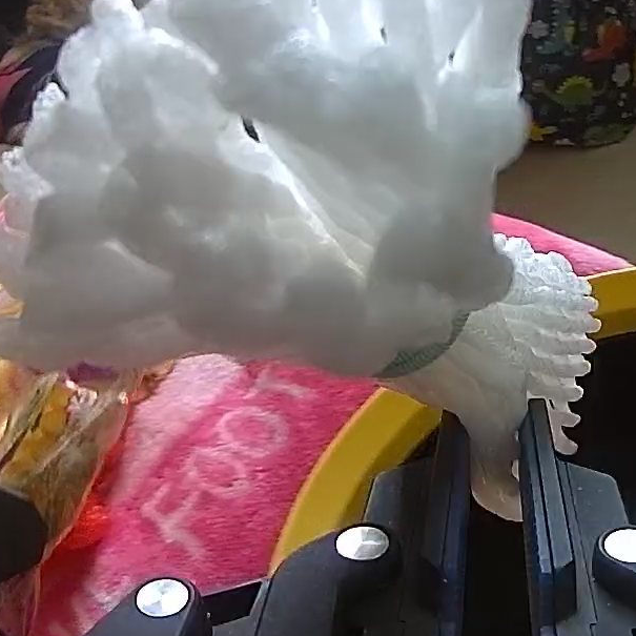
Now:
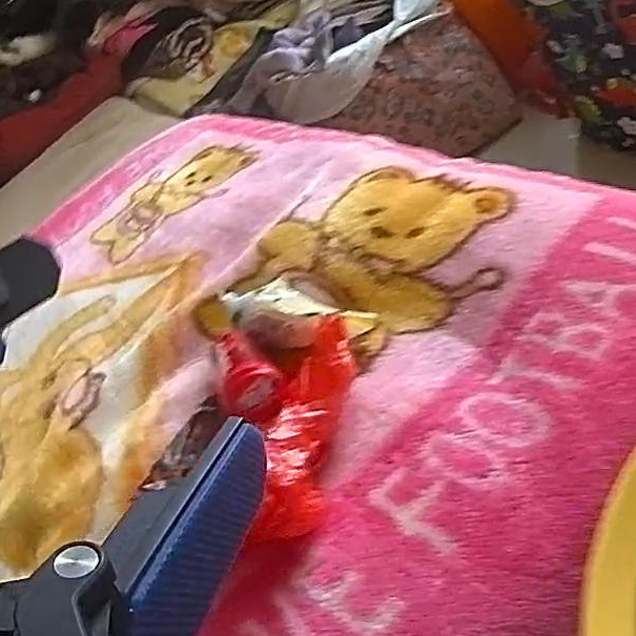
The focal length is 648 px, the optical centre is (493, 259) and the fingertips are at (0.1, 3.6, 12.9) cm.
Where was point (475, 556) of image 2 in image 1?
[218, 559]
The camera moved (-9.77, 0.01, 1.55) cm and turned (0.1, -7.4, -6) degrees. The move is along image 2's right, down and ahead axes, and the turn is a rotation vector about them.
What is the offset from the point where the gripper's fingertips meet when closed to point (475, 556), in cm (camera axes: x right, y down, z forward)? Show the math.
Match in image 1: (218, 559)
Lens distortion: too large to triangulate
Depth by eye ≈ 25.3 cm
Right of the camera ≈ -0.8 cm
Down from the camera ≈ 12.5 cm
From the fingertips = (right, down, depth) - fingertips = (-0.8, 12.5, 25.3) - (0.1, 3.6, 12.9) = (-0.9, 8.9, 12.4) cm
Between the fingers? no
